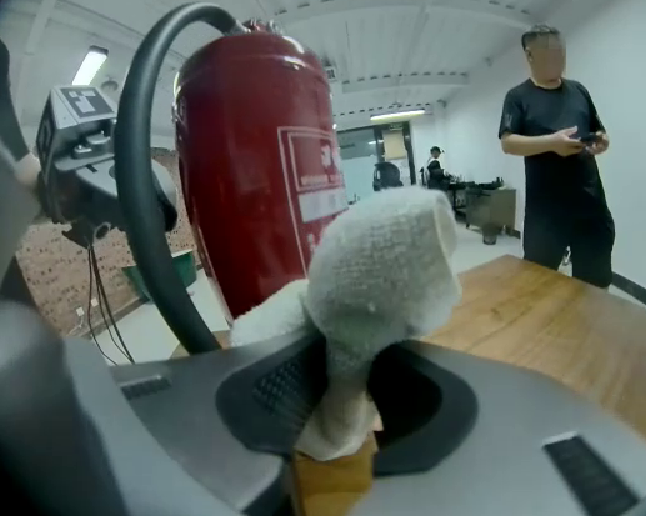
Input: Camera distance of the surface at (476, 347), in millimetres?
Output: 243
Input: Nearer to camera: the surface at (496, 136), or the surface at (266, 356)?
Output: surface at (266, 356)
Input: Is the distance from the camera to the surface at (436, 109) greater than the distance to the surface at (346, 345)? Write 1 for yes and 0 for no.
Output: 1
